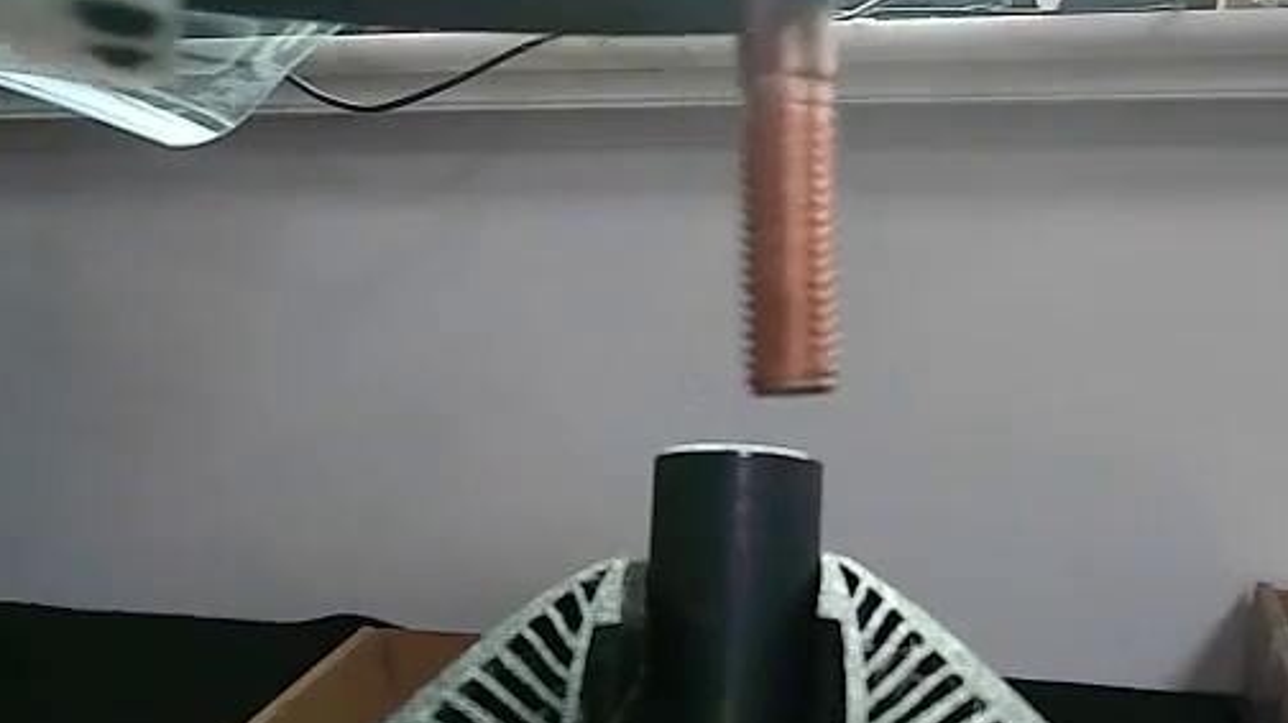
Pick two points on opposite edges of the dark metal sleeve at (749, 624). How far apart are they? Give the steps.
Real size ≈ 1.8 cm
Endpoints: (648, 620), (814, 627)
Size in pixels = √((814 - 648)² + (627 - 620)²) = 166 px
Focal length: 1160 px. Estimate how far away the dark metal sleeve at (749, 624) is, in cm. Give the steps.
Distance from the camera = focal length · real size / size in pixels = 1160 · 1.8 / 166 = 12.6 cm
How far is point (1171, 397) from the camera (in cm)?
46.9
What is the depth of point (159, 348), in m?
0.572
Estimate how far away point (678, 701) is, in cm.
12.5
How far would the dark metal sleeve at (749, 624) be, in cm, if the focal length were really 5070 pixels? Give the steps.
Distance from the camera = focal length · real size / size in pixels = 5070 · 1.8 / 166 = 55.0 cm
